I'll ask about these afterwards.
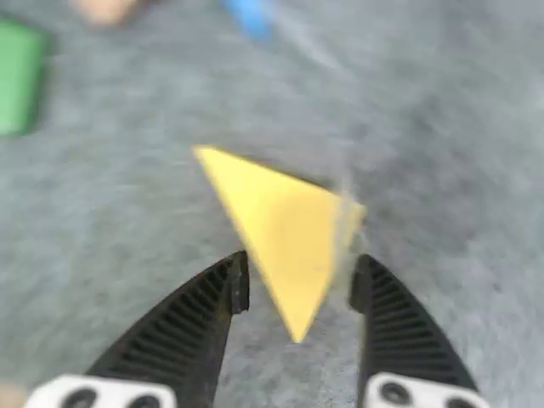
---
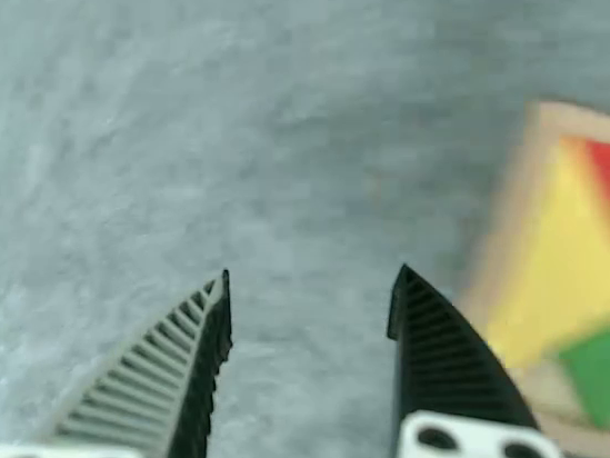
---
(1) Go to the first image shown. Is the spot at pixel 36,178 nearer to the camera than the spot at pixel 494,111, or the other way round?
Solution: The spot at pixel 36,178
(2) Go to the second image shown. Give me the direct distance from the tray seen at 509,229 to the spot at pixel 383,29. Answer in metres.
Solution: 0.078 meters
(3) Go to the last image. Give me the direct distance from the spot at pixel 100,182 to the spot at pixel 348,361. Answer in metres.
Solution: 0.107 meters
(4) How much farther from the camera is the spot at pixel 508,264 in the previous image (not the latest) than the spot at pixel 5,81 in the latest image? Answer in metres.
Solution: 0.031 meters
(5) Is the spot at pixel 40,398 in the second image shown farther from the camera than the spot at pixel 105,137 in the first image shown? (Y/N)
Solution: Y
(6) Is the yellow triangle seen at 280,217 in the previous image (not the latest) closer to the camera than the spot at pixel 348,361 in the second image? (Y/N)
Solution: Y
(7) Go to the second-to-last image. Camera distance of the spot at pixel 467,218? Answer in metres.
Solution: 0.185 meters
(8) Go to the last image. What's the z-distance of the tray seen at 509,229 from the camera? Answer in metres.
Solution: 0.170 meters
